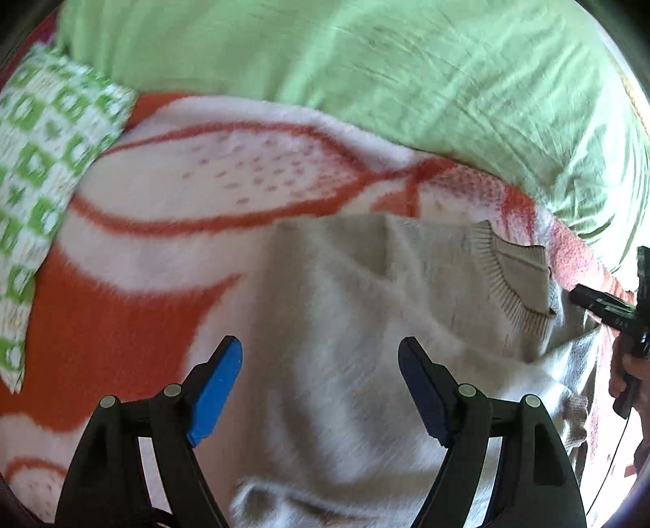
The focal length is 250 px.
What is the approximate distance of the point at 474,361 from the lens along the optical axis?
0.571 feet

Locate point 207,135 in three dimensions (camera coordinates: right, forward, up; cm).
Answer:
(-13.3, 24.0, 16.1)

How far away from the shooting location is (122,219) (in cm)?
18.7

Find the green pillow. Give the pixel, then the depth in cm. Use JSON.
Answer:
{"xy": [325, 61], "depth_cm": 17.6}

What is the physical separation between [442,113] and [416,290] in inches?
7.36

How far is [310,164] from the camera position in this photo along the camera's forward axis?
24.6cm

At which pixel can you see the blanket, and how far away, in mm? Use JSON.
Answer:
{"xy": [171, 195], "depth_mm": 205}

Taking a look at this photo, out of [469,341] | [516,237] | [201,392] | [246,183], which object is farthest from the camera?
[516,237]

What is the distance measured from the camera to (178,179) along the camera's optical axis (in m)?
0.21

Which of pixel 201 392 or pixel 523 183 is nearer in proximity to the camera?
pixel 201 392

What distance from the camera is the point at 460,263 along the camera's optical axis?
0.680 ft

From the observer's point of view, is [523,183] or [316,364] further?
[523,183]

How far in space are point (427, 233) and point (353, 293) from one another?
9.6 cm

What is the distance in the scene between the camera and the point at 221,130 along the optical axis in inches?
9.31

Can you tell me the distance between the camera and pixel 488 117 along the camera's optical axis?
186mm

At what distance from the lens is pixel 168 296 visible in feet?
0.57

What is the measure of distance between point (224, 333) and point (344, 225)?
0.421ft

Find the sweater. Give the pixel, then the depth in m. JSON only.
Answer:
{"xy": [366, 309], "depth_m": 0.175}

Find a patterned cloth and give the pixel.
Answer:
(45, 171)

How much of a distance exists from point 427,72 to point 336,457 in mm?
324

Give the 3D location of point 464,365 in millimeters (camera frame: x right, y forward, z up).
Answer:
(118, 173, -76)
